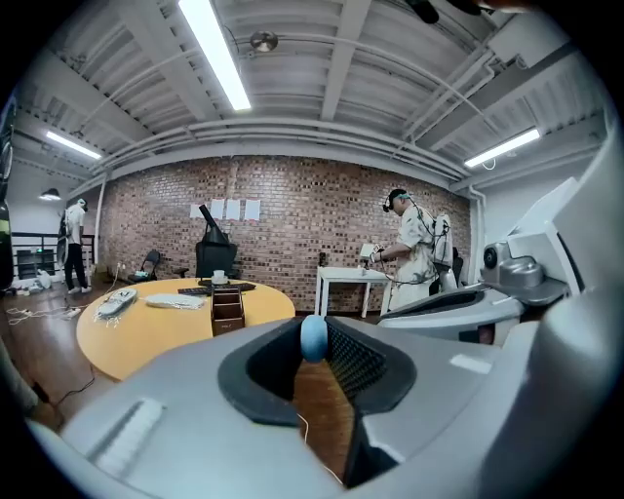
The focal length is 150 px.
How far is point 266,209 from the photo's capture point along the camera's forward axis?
2.026 meters

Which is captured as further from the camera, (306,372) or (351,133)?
(351,133)

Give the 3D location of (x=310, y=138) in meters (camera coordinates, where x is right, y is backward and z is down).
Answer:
(-0.017, -1.805, -1.543)

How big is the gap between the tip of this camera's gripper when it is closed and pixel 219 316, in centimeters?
48.0

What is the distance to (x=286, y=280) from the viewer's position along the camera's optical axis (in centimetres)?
206.7

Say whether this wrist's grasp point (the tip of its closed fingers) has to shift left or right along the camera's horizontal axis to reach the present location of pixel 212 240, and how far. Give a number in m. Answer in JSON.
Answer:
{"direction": "left", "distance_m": 0.671}

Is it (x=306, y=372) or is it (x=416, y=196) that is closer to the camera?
(x=306, y=372)

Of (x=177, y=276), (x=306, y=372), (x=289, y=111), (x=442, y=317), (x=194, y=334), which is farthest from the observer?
(x=177, y=276)

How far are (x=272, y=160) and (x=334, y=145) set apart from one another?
1.030 meters

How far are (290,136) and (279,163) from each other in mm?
422

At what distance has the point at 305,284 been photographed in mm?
2092

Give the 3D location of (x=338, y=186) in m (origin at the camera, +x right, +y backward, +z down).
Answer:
(0.410, -2.118, -0.927)

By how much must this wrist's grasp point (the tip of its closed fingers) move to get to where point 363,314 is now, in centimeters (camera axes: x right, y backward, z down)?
(78.9, -198.8, 98.5)

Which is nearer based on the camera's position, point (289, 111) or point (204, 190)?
point (289, 111)

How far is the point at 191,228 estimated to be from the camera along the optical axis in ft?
6.291

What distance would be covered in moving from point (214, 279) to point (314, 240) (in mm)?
1431

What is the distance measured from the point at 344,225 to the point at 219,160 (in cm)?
225.1

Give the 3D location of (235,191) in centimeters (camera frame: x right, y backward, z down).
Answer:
(-114.0, -197.8, -84.0)

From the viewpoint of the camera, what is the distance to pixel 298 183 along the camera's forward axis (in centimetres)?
206.2

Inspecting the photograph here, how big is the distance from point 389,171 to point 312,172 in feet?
4.445

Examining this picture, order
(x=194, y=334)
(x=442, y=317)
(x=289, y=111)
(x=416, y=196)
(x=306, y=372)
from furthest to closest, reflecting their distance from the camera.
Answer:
(x=416, y=196) → (x=289, y=111) → (x=306, y=372) → (x=194, y=334) → (x=442, y=317)

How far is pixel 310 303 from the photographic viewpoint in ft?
6.899

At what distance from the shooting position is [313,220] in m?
2.087

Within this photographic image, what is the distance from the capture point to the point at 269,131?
165.6 cm

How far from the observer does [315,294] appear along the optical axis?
6.912ft

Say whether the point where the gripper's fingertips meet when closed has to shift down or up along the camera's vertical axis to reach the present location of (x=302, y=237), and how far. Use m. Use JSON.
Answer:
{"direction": "up", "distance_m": 0.200}

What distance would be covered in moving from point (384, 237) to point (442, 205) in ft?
5.372
